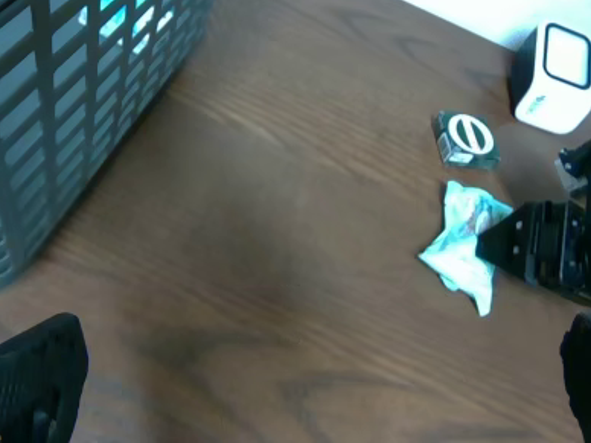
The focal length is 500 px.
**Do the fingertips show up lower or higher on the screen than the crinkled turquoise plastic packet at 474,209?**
The fingertips are lower in the image.

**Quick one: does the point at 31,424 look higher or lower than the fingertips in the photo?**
In the photo, the point at 31,424 appears lower than the fingertips.

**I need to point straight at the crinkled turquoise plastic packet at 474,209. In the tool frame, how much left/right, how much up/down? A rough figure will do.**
Move 15 centimetres to the right and 18 centimetres down.

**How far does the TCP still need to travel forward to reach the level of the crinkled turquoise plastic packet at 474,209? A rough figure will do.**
The crinkled turquoise plastic packet at 474,209: 35 centimetres.

